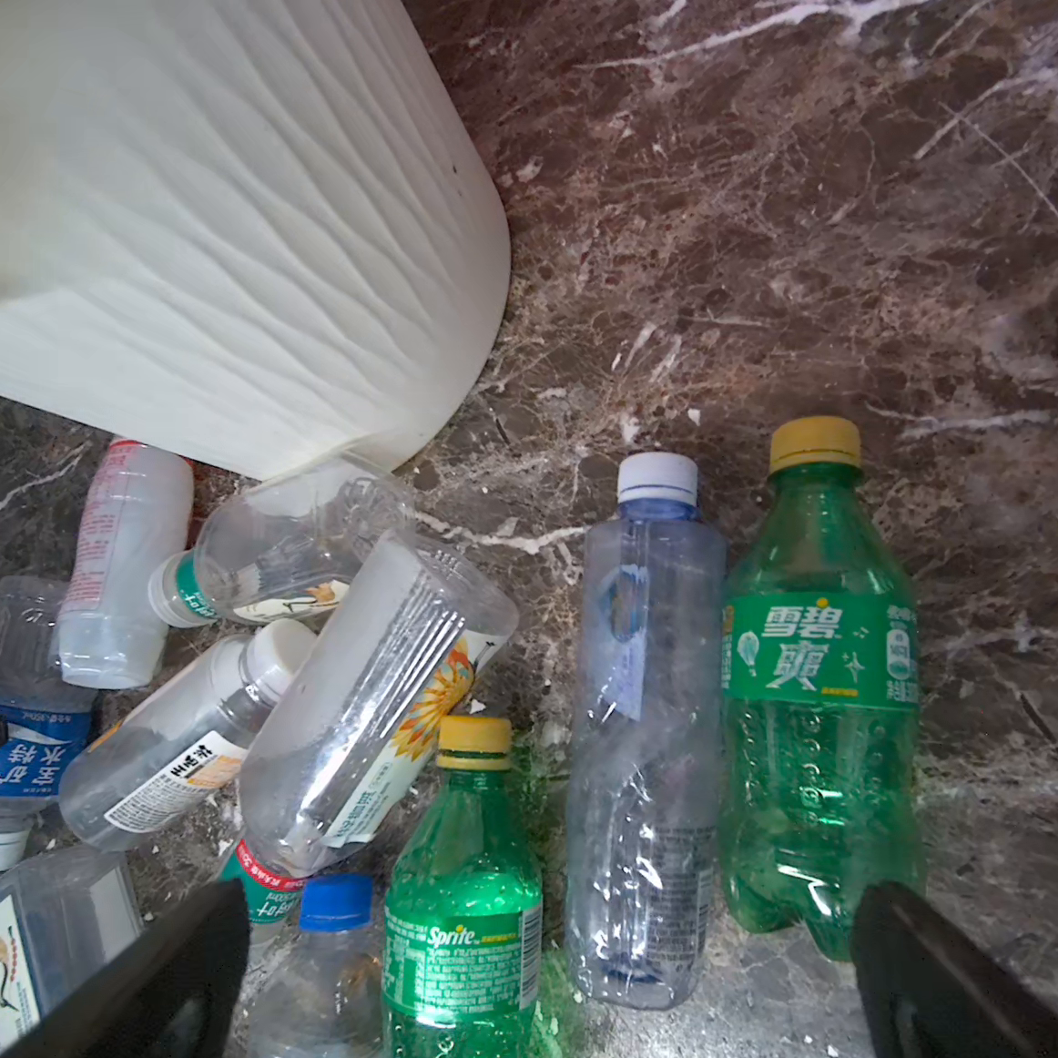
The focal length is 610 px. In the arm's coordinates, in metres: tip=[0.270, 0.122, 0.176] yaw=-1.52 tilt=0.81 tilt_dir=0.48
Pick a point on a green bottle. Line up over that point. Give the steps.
Green bottle: at (818, 829)
Going straight down, the gripper lands at: (698, 818)
Gap right in the picture ≈ 0.037 m
Gap up in the picture ≈ 0.001 m
Picture right, in the arm's axes = (cos(yaw), sin(yaw)) = (cos(-1.52), sin(-1.52)) = (0.051, -0.999)
Picture up, in the arm's axes = (-sin(yaw), cos(yaw)) = (0.999, 0.051)
Move = gap right × picture right + gap up × picture up = 0.037 × (0.051, -0.999) + 0.001 × (0.999, 0.051) = (0.003, -0.037) m
Target = tip + move = (0.270, 0.122) + (0.003, -0.037) = (0.273, 0.085) m
Distance to move = √(0.003² + (-0.037)²) = 0.037 m
Lined up already (within 0.02 m)? 0.037 ≥ 0.02, so no
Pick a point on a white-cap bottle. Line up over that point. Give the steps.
White-cap bottle: at (167, 757)
Going straight down, the gripper lands at: (698, 818)
Gap right in the picture ≈ -0.252 m
Gap up in the picture ≈ 0.014 m
Picture right, in the arm's axes = (cos(yaw), sin(yaw)) = (cos(-1.52), sin(-1.52)) = (0.051, -0.999)
Picture up, in the arm's axes = (-sin(yaw), cos(yaw)) = (0.999, 0.051)
Move = gap right × picture right + gap up × picture up = -0.252 × (0.051, -0.999) + 0.014 × (0.999, 0.051) = (0.001, 0.252) m
Target = tip + move = (0.270, 0.122) + (0.001, 0.252) = (0.271, 0.374) m
Distance to move = √(0.001² + 0.252²) = 0.252 m
Lined up already (within 0.02 m)? 0.252 ≥ 0.02, so no
